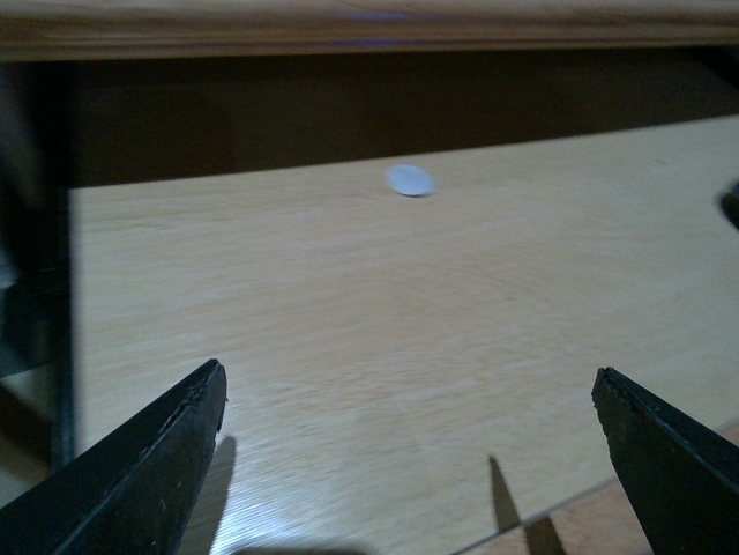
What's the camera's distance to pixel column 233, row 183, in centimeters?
Approx. 22.1 centimeters.
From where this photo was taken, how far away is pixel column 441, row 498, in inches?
Approx. 6.1 inches.
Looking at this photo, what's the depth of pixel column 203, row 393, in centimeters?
Approx. 8.8 centimeters.
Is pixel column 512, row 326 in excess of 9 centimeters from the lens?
Yes.
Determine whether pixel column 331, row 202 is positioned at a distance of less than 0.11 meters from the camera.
No.
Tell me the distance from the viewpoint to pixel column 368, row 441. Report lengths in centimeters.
Approx. 16.1 centimeters.
